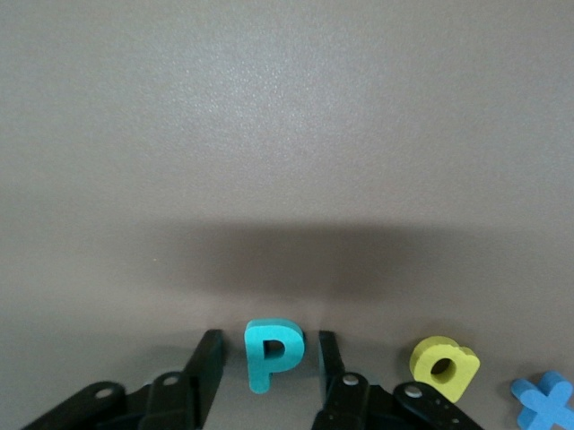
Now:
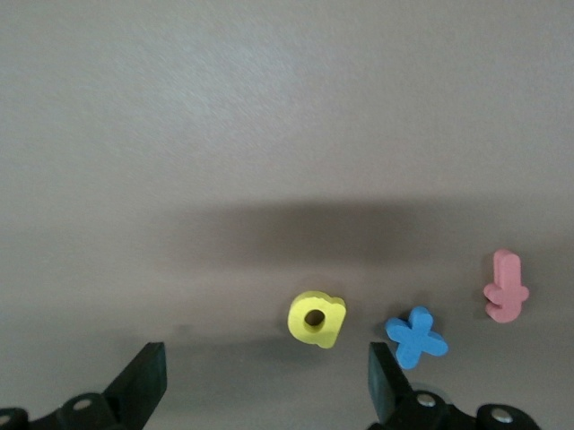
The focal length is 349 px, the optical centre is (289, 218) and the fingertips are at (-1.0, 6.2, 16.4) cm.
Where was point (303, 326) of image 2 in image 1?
[429, 374]
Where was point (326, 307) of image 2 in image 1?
[458, 358]
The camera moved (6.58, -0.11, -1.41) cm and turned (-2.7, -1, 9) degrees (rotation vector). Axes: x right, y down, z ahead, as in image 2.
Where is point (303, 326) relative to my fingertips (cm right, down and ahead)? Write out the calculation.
In image 1: (429, 374)
Lens distortion: small
With the camera's turn undone = (429, 374) rotated by (2.7, 1, -9) degrees = (455, 332)
Shift in x = 455 - 303 = 152 px
Pixels from centre = 455 - 289 = 166 px
Depth = (focal length * move right - pixels from centre * move ahead) / shift = (349 * 6.58 - 166 * (-1.41)) / 152 = (2296.42 - (-234.06)) / 152 = 2530.48 / 152 = 16.6 cm
Right of the camera = (x - centre x) * depth / focal length = (303 - 289) * 16.6 / 349 = 0.7 cm
Down from the camera = (y - centre y) * depth / focal length = (326 - 218) * 16.6 / 349 = 5.1 cm
From the fingertips = (right, down, depth) - fingertips = (0.7, 5.1, 16.6) - (-1.0, 6.2, 16.4) = (1.7, -1.1, 0.2) cm
Would the fingertips close on that exact spot? maybe
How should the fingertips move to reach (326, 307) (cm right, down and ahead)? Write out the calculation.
In image 1: (458, 358)
Lens distortion: small
With the camera's turn undone = (458, 358) rotated by (2.7, 1, -9) degrees = (481, 312)
Shift in x = 481 - 326 = 155 px
Pixels from centre = 481 - 289 = 192 px
Depth = (focal length * move right - pixels from centre * move ahead) / shift = (349 * 6.58 - 192 * (-1.41)) / 155 = (2296.42 - (-270.72)) / 155 = 2567.14 / 155 = 16.6 cm
Right of the camera = (x - centre x) * depth / focal length = (326 - 289) * 16.6 / 349 = 1.8 cm
Down from the camera = (y - centre y) * depth / focal length = (307 - 218) * 16.6 / 349 = 4.2 cm
From the fingertips = (right, down, depth) - fingertips = (1.8, 4.2, 16.6) - (-1.0, 6.2, 16.4) = (2.8, -2.0, 0.2) cm
Would the fingertips close on that exact spot? no
